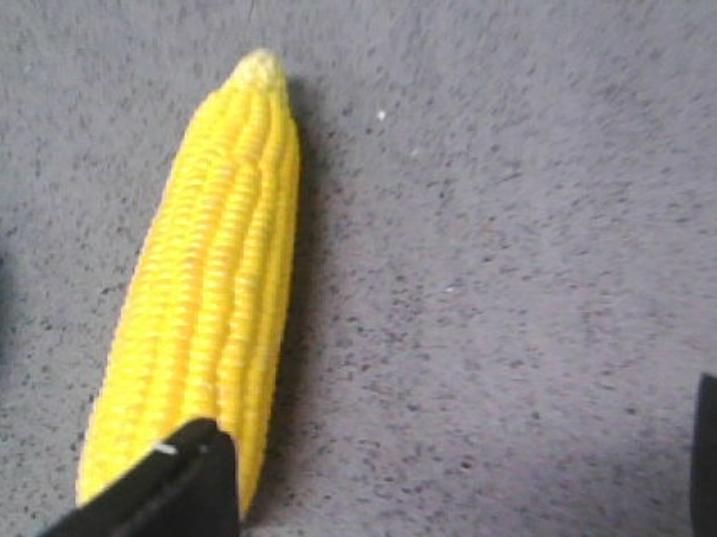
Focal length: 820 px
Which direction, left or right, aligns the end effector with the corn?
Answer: Hmm, left.
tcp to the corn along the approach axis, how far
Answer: 12.0 cm.
